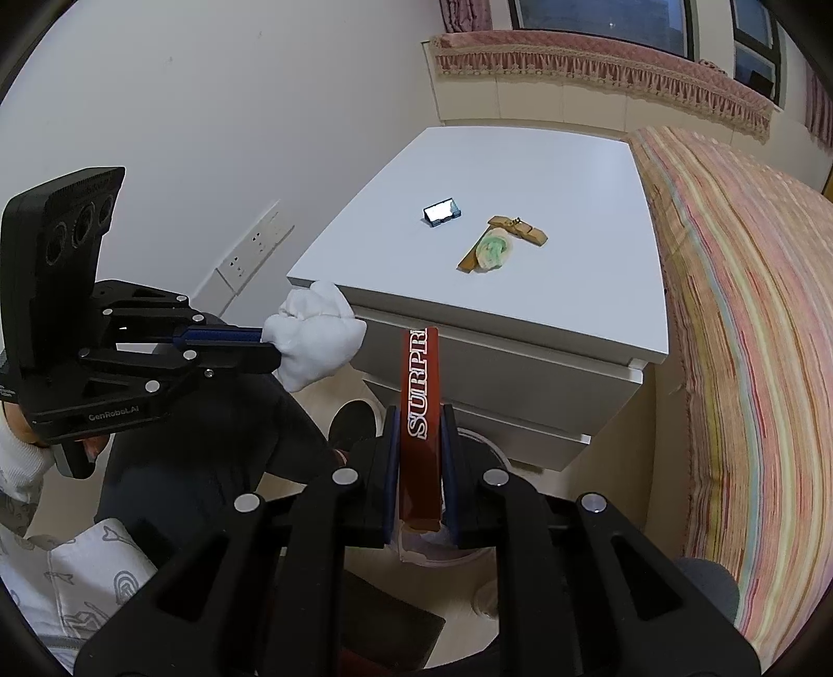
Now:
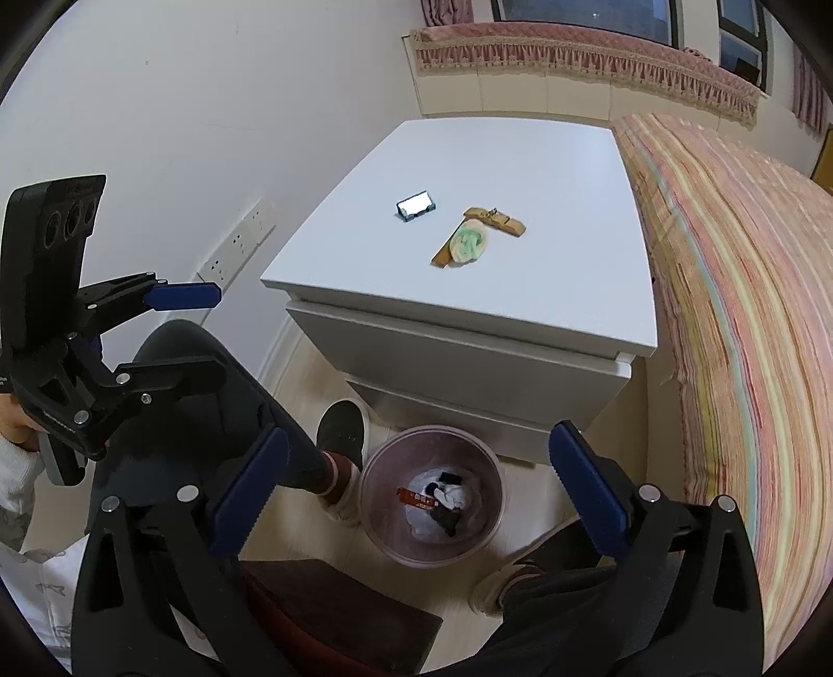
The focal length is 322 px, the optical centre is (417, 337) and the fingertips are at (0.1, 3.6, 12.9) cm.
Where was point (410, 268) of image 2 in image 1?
[437, 272]
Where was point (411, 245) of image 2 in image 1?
[438, 251]
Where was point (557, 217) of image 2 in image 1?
[576, 228]
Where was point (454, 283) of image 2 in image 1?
[480, 288]
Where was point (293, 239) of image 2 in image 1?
[319, 240]
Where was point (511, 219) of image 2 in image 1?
[533, 229]
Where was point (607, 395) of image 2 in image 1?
[619, 400]
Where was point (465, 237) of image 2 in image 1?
[490, 245]
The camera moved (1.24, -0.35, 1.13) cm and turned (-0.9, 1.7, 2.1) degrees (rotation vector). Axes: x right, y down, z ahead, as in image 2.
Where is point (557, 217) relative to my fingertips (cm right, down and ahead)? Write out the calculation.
Same point in image 1: (576, 228)
Lens distortion: too large to triangulate
Depth ≈ 24.9 cm
Right of the camera ≈ 12.3 cm
Down from the camera ≈ -10.5 cm
Offset = (right, down, depth) - fingertips = (12.3, -10.5, 24.9) - (0.1, 3.6, 12.9) = (12.2, -14.1, 12.0) cm
Would closing now pinch that exact spot? no
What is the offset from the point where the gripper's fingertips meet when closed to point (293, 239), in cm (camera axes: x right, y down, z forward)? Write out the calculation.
Same point in image 1: (319, 240)
Lens distortion: too large to triangulate
Depth ≈ 31.6 cm
Right of the camera ≈ -13.3 cm
Down from the camera ≈ -10.5 cm
Offset = (right, down, depth) - fingertips = (-13.3, -10.5, 31.6) - (0.1, 3.6, 12.9) = (-13.4, -14.1, 18.7) cm
Would closing now pinch that exact spot? no
